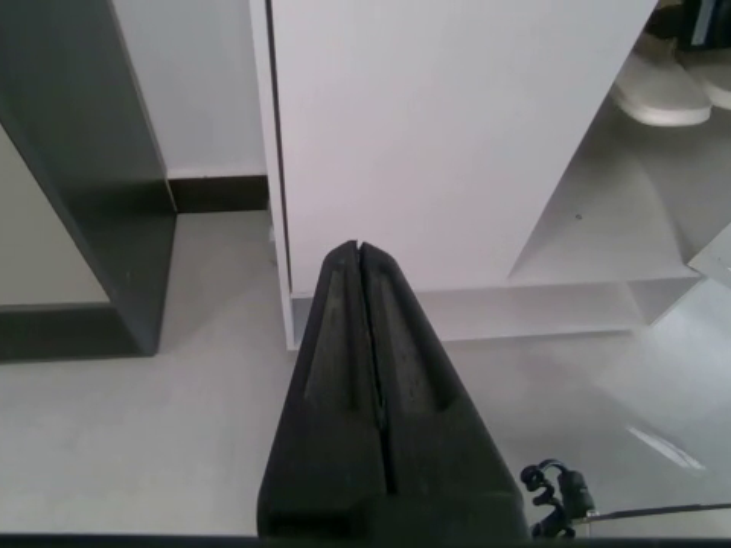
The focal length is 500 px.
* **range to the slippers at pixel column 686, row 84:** 16.3 inches
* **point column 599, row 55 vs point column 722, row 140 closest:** point column 599, row 55
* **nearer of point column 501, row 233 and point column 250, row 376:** point column 501, row 233
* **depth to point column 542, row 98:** 14.3 inches
